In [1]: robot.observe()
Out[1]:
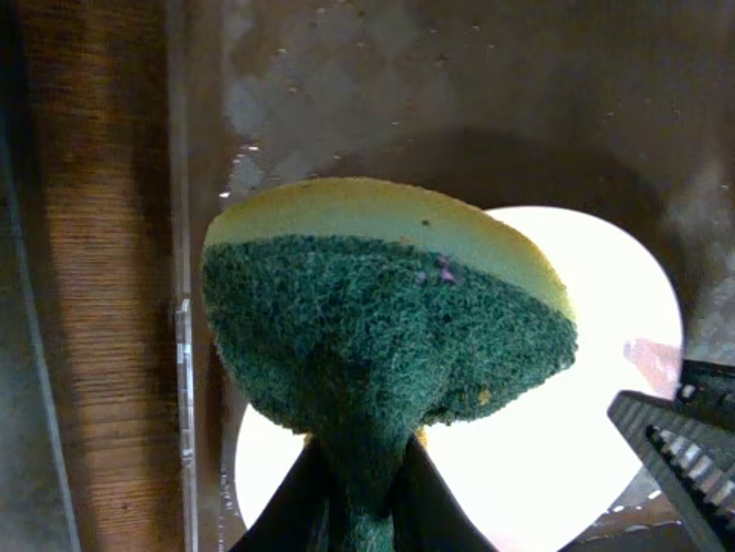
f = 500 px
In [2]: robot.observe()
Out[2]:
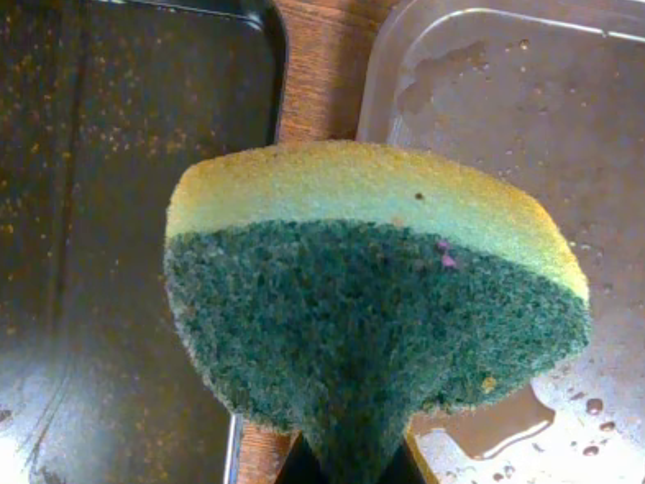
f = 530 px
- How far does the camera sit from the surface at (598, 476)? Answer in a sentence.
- I'd estimate 252 millimetres.
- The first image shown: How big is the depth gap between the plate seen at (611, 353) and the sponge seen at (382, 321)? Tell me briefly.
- About 148 millimetres.
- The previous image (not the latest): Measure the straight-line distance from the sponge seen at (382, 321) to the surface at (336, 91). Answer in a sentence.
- My estimate is 97 millimetres.
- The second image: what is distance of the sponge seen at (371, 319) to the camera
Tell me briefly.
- 71 millimetres.
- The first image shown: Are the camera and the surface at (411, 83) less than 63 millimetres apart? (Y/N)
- N
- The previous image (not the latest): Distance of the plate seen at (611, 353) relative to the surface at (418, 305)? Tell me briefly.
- 181 millimetres or so.
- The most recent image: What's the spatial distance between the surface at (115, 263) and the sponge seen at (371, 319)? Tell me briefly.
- Looks like 202 millimetres.
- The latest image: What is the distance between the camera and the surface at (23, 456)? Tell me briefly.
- Estimated at 264 millimetres.
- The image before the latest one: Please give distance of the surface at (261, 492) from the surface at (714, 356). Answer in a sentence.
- They're about 229 millimetres apart.
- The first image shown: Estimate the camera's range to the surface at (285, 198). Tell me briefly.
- Maybe 87 millimetres.
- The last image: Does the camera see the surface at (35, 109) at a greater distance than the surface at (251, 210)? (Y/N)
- Y
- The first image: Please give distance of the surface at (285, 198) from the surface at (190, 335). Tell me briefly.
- 99 millimetres
